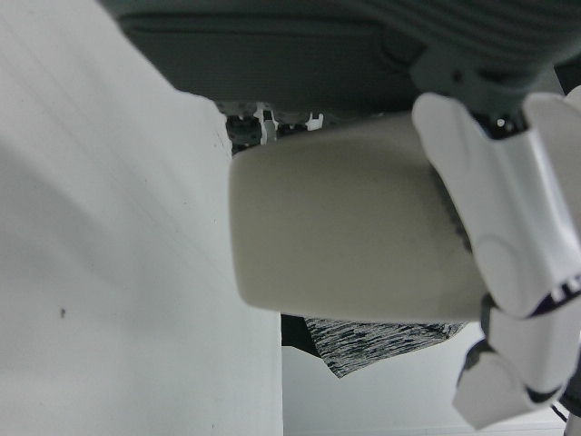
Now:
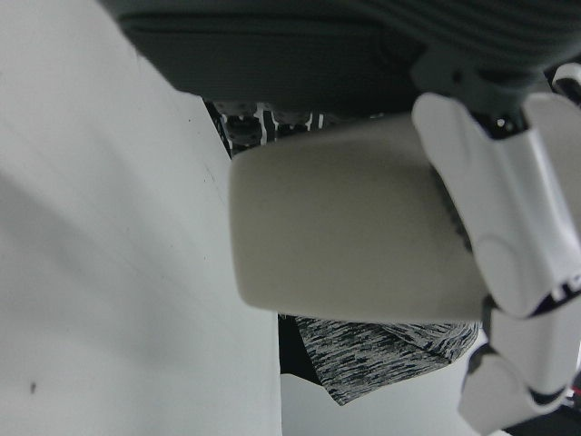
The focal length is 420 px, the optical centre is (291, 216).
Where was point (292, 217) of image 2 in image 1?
moved
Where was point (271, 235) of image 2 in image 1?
moved
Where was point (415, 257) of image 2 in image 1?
moved
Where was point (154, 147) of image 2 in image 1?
[171, 97]
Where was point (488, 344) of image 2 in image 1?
on the gripper
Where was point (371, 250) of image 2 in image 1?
moved
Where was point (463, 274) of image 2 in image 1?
moved
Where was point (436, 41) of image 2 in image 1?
on the gripper
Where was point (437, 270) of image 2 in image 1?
moved
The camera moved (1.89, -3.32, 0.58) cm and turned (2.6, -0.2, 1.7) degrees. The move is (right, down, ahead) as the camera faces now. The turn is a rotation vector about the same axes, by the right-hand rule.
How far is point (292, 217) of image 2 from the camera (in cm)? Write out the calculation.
Match in image 1: it moved, so can't triangulate
Depth ≈ 11.5 cm
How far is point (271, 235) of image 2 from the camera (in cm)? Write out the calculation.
Match in image 1: it moved, so can't triangulate
Depth ≈ 11.9 cm
